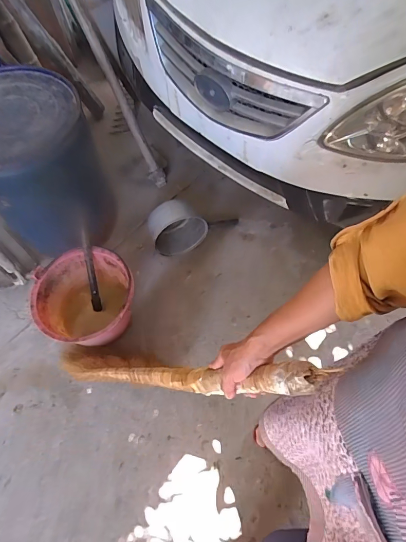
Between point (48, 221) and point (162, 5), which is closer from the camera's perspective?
point (162, 5)

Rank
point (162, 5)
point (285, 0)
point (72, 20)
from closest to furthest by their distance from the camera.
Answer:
point (162, 5)
point (285, 0)
point (72, 20)

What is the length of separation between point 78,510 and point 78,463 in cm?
11.5

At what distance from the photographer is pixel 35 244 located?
4.136 ft

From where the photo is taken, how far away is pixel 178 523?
0.957 metres

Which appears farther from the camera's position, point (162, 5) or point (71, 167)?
point (71, 167)

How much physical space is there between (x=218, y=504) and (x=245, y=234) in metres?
0.877

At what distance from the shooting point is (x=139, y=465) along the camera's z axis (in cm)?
101.4

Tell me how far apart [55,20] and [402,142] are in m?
1.460

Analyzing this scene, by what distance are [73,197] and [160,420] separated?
0.731m

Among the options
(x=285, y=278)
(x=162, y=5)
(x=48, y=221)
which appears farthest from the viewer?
(x=285, y=278)

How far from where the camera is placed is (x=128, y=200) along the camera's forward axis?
132.1 centimetres

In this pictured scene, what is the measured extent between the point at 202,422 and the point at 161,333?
303 millimetres

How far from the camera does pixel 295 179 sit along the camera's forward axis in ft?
2.992

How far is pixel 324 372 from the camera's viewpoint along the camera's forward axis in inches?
16.34

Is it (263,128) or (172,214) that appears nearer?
(263,128)

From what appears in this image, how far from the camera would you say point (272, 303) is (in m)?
1.240

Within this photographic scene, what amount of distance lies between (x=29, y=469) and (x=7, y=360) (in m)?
0.339

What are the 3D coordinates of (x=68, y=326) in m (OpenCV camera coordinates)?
(-0.436, 0.179, 1.142)

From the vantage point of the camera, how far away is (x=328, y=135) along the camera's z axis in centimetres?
78.5

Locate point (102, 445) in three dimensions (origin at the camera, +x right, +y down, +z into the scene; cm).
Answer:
(-29.6, 51.1, 103.1)

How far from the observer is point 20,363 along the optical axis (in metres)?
1.143

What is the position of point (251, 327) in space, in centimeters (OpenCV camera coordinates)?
(16.4, 19.0, 119.1)
